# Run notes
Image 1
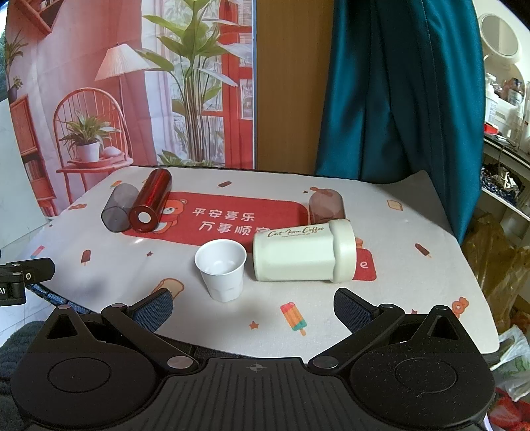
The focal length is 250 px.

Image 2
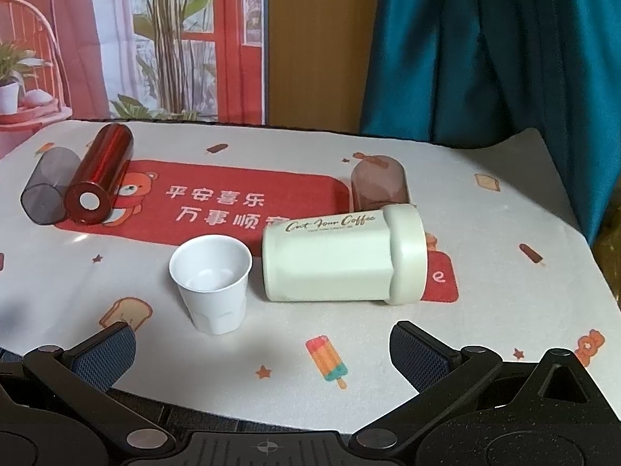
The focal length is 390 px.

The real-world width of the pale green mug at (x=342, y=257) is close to 7 centimetres.
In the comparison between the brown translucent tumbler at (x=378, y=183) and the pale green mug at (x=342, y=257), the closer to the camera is the pale green mug.
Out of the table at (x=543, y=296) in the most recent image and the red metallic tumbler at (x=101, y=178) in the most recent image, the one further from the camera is the red metallic tumbler.
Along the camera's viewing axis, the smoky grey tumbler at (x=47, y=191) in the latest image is 42 centimetres out.
